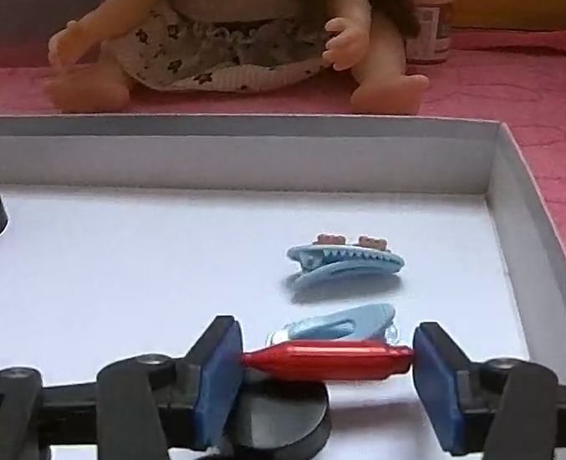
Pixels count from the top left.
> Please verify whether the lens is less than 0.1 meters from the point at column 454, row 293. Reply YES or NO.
NO
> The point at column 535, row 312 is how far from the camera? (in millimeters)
About 182 millimeters
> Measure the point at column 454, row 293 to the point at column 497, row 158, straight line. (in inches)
About 2.5 inches
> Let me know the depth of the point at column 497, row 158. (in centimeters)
About 23.6 centimeters
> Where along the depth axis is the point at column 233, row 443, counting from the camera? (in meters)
About 0.154 meters
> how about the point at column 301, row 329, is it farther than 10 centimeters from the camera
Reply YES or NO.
YES
